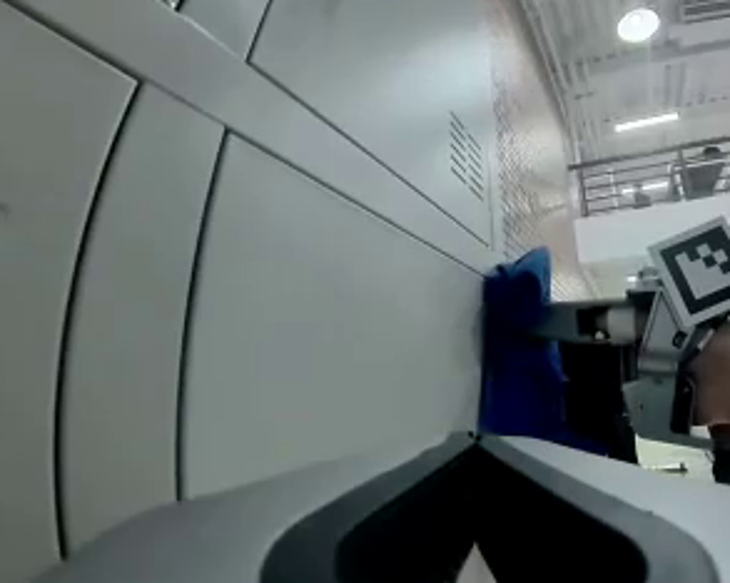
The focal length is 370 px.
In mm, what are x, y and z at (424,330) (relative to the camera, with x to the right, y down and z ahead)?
(33, 22, 211)

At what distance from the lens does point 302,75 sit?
152 mm

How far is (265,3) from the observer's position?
13.5 cm

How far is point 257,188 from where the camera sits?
132 millimetres

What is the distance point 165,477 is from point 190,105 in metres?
0.11

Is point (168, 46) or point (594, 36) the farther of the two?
point (594, 36)

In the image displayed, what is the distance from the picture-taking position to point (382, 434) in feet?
0.56

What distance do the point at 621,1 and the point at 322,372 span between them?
213.29 inches

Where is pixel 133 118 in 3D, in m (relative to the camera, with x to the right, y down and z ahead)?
(-0.067, -0.046, 0.097)

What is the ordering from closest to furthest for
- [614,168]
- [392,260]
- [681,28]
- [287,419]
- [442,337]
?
1. [287,419]
2. [392,260]
3. [442,337]
4. [681,28]
5. [614,168]

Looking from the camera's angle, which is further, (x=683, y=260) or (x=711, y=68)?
(x=711, y=68)

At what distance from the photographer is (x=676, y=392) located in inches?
8.01

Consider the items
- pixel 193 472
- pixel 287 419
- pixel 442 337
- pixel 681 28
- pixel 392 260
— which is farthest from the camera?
pixel 681 28

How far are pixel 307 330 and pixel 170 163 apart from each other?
0.238 feet

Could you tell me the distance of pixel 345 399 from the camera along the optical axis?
0.15m

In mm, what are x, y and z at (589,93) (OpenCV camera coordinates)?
(3088, -2877, 4271)

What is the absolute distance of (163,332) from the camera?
0.336ft

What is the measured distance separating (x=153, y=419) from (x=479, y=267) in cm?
25.0

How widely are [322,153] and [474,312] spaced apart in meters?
0.17

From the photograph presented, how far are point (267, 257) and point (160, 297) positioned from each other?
0.04 metres

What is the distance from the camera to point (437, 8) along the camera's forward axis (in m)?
0.29

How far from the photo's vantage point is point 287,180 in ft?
0.47

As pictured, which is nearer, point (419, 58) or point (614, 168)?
point (419, 58)
